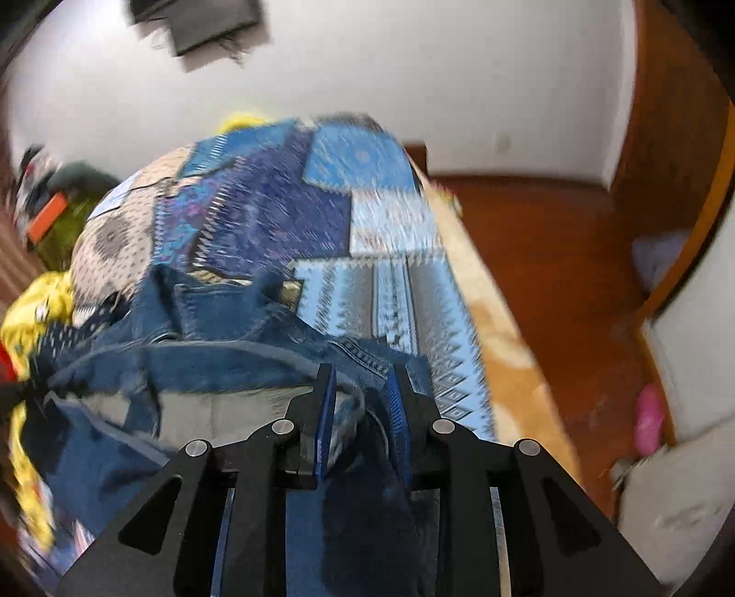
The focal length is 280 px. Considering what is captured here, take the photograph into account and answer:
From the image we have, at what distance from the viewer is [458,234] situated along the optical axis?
42.0 cm

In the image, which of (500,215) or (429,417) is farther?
(500,215)

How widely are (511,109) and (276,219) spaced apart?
4.474 feet

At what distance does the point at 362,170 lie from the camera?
0.486 metres

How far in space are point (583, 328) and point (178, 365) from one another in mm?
1126

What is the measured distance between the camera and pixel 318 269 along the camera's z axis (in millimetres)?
364

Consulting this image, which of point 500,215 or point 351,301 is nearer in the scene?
point 351,301

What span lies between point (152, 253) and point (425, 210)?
52.0 centimetres

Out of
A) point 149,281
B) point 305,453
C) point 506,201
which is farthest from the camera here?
point 506,201

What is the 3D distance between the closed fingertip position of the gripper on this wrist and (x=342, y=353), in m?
0.092

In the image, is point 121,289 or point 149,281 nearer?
point 149,281

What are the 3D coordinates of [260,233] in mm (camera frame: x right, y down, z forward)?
(-144, -104, 393)

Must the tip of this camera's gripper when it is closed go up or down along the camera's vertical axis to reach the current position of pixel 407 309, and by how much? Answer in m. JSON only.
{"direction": "up", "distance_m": 0.030}

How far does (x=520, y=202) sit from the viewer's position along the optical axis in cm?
123.3

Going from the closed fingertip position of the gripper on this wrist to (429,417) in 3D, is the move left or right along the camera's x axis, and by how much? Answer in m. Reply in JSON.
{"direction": "right", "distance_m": 0.022}

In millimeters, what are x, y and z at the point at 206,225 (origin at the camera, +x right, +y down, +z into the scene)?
(-231, -118, 375)

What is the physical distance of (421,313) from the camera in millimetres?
274

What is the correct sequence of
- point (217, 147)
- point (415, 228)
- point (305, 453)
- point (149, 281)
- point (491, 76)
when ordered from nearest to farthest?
point (305, 453) → point (149, 281) → point (415, 228) → point (217, 147) → point (491, 76)

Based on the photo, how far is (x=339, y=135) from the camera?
511 mm

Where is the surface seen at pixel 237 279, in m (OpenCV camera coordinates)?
(-0.158, -0.031, 0.347)

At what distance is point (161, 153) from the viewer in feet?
3.493

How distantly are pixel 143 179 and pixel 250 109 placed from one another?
2.573ft

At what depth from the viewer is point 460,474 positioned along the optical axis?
0.190 ft

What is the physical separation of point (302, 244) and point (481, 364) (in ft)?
0.936

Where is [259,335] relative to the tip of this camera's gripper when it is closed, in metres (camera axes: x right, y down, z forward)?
(-0.091, -0.008, 0.118)

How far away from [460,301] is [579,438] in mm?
746

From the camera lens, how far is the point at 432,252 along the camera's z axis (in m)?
0.359
